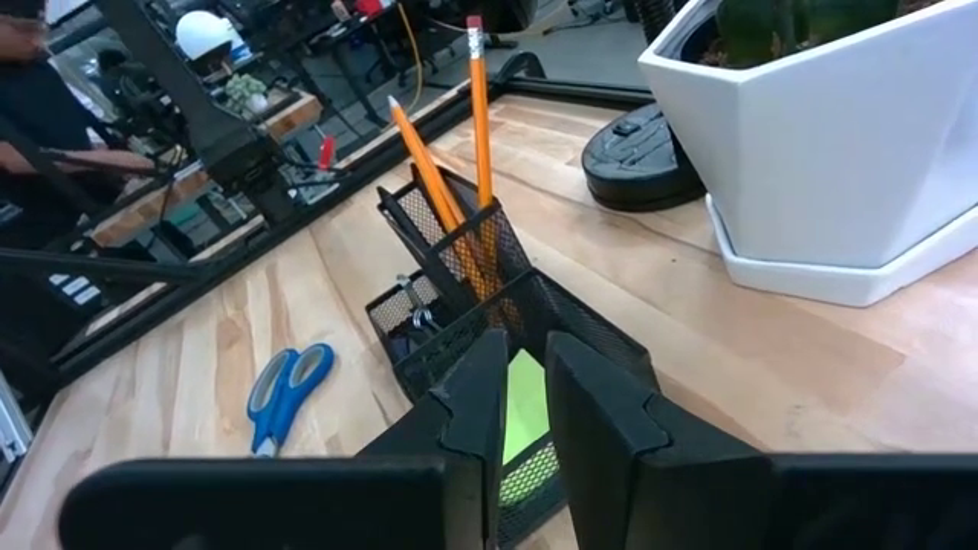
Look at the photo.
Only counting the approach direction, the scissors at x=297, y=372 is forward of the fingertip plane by 25.9 centimetres.
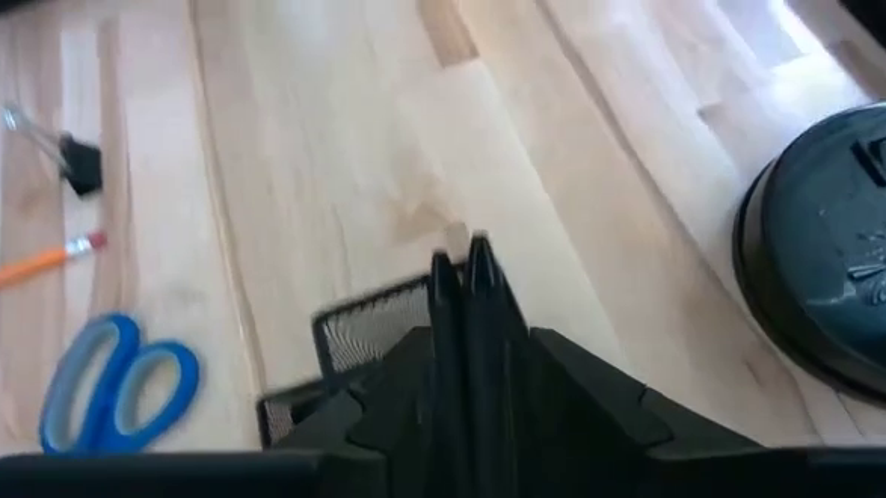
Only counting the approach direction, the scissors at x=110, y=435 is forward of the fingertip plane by 8.9 centimetres.
